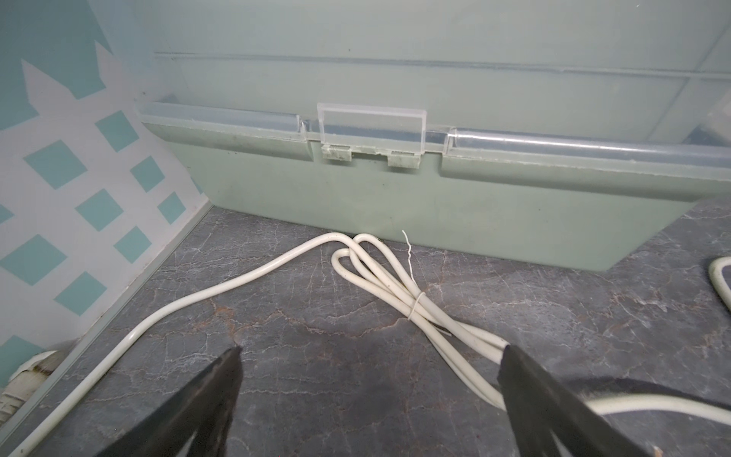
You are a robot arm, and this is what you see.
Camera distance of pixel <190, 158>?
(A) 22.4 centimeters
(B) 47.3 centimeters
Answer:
A
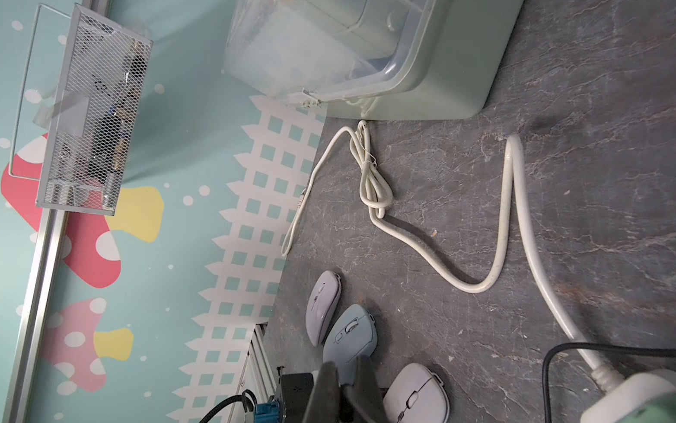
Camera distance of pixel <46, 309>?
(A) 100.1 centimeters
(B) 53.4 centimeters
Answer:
B
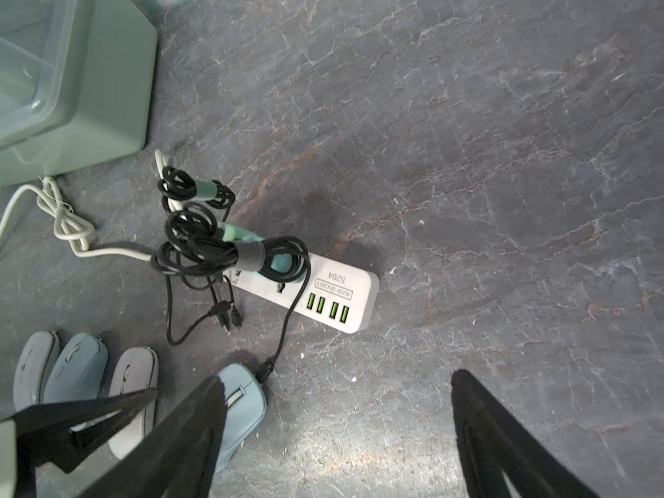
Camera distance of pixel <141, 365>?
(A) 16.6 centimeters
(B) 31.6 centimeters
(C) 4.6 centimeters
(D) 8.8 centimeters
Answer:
B
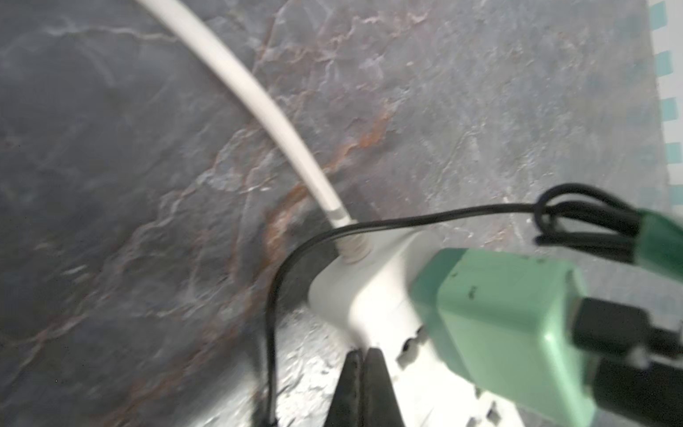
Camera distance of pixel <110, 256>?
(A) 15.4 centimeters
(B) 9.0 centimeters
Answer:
B
